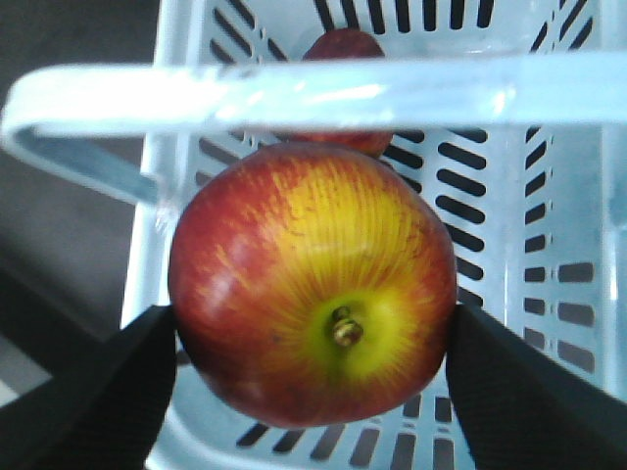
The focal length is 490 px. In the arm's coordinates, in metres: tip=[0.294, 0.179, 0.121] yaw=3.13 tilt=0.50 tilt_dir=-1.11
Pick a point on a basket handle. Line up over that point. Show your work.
Basket handle: pixel (294, 94)
Where the gripper would land: (311, 343)
Error right in the image ≈ -0.001 m
Error up in the image ≈ 0.056 m
Image right, in the arm's axes = (cos(yaw), sin(yaw)) = (cos(3.13), sin(3.13)) = (-1.000, 0.012)
Image up, in the arm's axes = (-sin(yaw), cos(yaw)) = (-0.012, -1.000)
Move = error right · image right + error up · image up = -0.001 · (-1.000, 0.012) + 0.056 · (-0.012, -1.000) = (0.000, -0.056) m
Target = tip + move = (0.294, 0.179) + (0.000, -0.056) = (0.294, 0.123) m
Length of the move = √(0.000² + (-0.056)²) = 0.056 m
Lined up before moving (within 0.02 m)? 0.056 ≥ 0.02, so no
